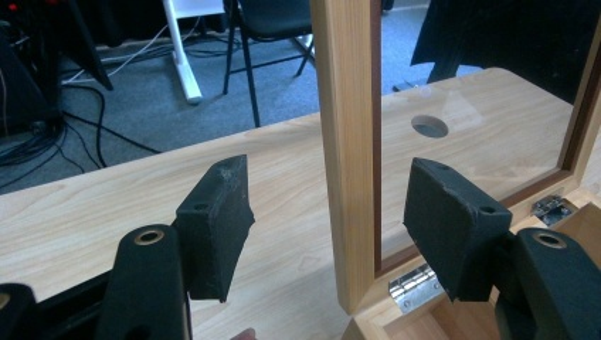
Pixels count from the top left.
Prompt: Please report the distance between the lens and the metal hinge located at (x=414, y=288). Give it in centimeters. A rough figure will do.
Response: 18

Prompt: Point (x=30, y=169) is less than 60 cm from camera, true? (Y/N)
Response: N.

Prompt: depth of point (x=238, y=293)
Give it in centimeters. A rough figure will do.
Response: 25

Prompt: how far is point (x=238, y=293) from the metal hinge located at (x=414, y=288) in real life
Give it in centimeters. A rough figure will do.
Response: 14

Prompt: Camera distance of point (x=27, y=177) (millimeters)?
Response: 1071

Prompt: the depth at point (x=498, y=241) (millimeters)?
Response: 73

